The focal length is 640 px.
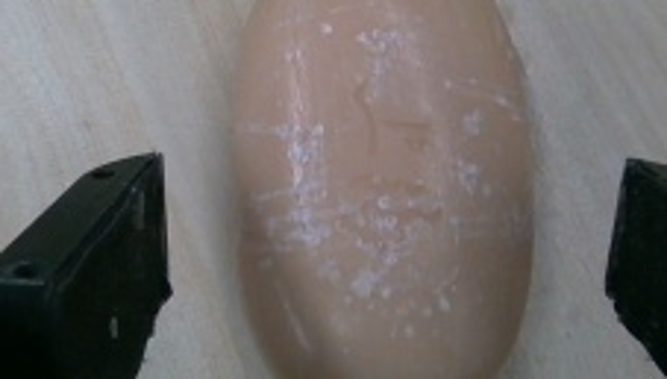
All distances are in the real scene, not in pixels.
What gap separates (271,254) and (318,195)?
1.4 cm

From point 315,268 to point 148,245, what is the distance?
34 mm

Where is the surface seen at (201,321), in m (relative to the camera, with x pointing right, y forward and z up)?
(-0.028, 0.138, -0.028)

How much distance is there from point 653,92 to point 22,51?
0.14 metres

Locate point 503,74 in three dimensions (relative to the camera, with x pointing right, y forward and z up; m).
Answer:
(0.032, 0.120, 0.022)

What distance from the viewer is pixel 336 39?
0.386ft

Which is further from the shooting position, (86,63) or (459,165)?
(86,63)

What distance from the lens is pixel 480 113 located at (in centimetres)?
11.8

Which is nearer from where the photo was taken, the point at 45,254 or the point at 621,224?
the point at 45,254

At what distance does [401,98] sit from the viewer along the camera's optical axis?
4.57 inches

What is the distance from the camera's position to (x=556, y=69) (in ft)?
0.47

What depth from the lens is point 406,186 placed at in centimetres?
11.5

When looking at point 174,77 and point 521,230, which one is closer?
point 521,230

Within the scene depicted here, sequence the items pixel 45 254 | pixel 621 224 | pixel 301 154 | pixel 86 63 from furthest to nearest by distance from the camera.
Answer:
pixel 86 63 > pixel 301 154 > pixel 621 224 > pixel 45 254

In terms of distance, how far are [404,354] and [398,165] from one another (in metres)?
0.03

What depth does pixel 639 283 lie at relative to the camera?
0.09 meters

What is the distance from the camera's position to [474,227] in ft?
0.38

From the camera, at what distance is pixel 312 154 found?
0.379ft

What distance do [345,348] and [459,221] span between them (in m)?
0.03

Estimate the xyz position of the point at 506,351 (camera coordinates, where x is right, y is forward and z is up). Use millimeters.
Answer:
(32, 122, -30)

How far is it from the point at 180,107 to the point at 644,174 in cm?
9.4

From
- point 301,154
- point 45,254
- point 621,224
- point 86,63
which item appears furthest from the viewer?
point 86,63

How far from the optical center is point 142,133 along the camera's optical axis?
140 millimetres
